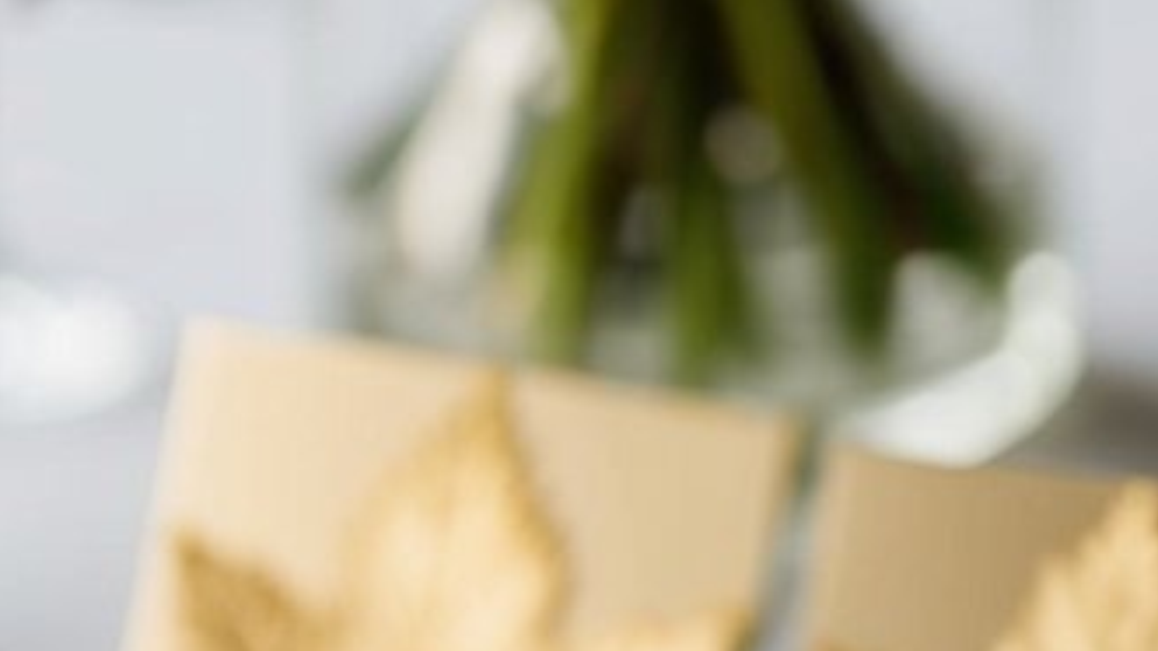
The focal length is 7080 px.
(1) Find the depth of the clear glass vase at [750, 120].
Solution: 112.1 centimeters.
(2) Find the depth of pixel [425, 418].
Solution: 96.6 centimeters.
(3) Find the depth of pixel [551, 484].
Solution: 96.2 centimeters.
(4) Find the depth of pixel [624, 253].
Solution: 112.4 centimeters.
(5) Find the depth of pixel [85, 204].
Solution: 128.1 centimeters.
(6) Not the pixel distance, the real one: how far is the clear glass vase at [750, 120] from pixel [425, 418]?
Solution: 17.2 centimeters.
